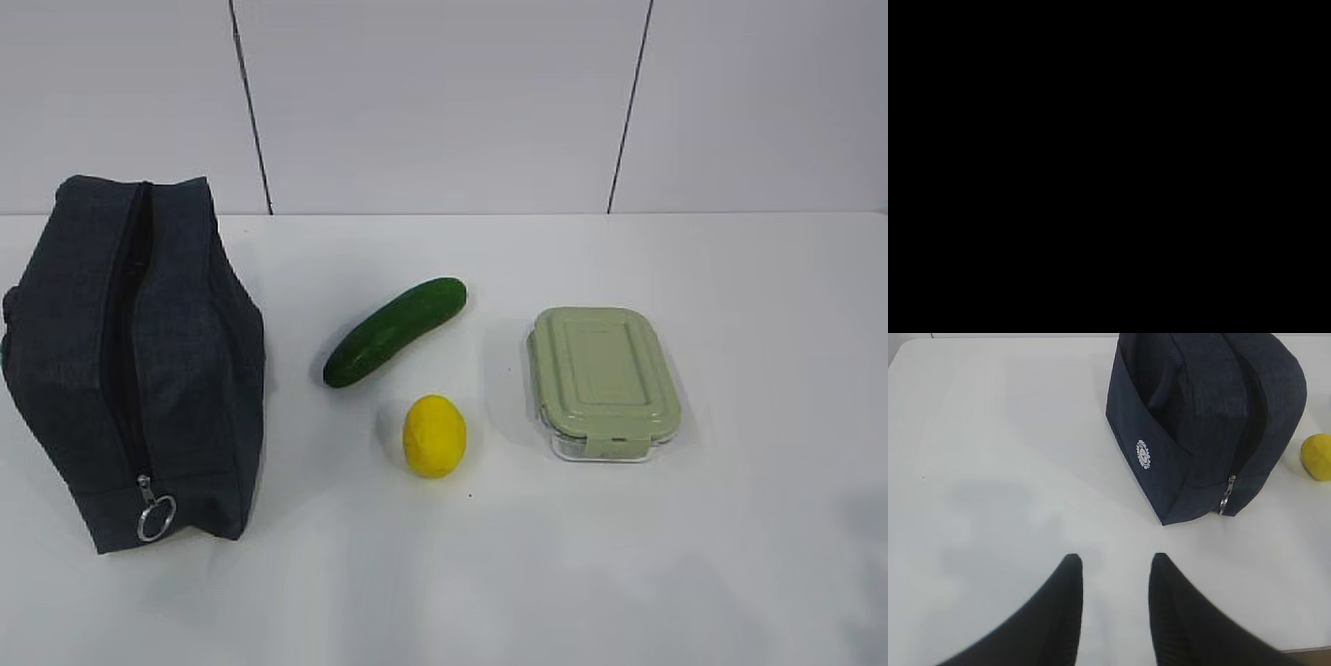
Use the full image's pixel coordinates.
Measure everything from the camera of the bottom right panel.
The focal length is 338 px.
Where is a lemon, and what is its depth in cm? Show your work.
Pixel: (1317, 457)
Endpoints: (1315, 434), (1315, 479)
Span in the image = 479 - 434 = 45 px
Real span ≈ 5.5 cm
Depth = focal length × real span / span in the image = 338 × 5.5 / 45 = 41.3 cm
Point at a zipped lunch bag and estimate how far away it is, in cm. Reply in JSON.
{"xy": [1199, 416], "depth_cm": 25.9}
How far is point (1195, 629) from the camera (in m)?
0.074
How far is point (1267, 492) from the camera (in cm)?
41.8
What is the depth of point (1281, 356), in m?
0.274
